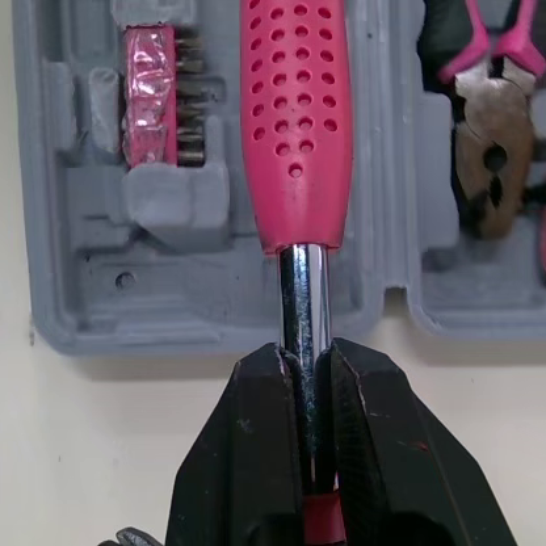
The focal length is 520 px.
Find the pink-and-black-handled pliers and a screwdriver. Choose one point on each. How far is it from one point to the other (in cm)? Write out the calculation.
Pink-and-black-handled pliers: at (491, 82), depth: about 17.2 cm
Screwdriver: at (295, 117), depth: about 9.9 cm
Difference in the image plane: about 8.2 cm
Depth difference = 17.2 - 9.9 = 7.3 cm
Total distance = sqrt(difference in the image plane^2 + depth difference^2) = sqrt(8.2^2 + 7.3^2) = 11.0 cm
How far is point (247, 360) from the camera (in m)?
0.091
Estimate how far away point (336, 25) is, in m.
0.104
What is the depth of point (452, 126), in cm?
17.4
